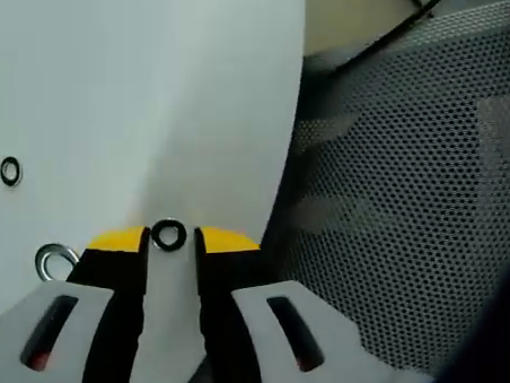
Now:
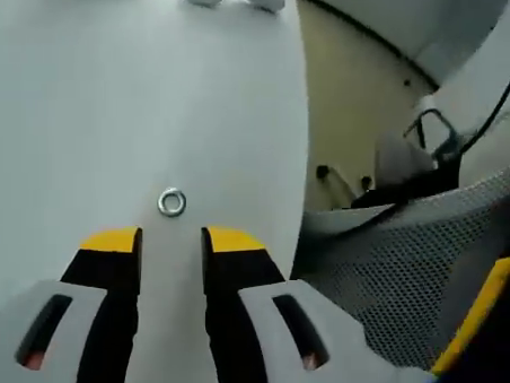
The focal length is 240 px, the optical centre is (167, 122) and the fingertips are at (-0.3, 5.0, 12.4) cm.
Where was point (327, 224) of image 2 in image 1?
[324, 61]
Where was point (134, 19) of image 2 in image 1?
out of view
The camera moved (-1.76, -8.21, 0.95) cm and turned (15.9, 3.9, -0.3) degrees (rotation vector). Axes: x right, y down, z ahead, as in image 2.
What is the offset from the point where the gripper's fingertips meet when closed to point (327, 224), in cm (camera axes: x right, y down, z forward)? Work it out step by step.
In image 1: (324, 61)
Lens distortion: too large to triangulate
Depth by eye: about 14.2 cm
Right of the camera: about 12.4 cm
Down from the camera: about 7.9 cm
From the fingertips = (right, down, depth) - fingertips = (12.4, 7.9, 14.2) - (-0.3, 5.0, 12.4) = (12.7, 2.9, 1.8) cm
If I closed now, would that point be between the fingertips? no
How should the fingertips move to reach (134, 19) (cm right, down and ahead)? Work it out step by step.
In image 1: out of view, so can't triangulate
Depth by eye: about 24.2 cm
Right of the camera: about -3.5 cm
Down from the camera: about -11.1 cm
From the fingertips = (right, down, depth) - fingertips = (-3.5, -11.1, 24.2) - (-0.3, 5.0, 12.4) = (-3.2, -16.1, 11.8) cm
If I closed now, would that point be between the fingertips? no
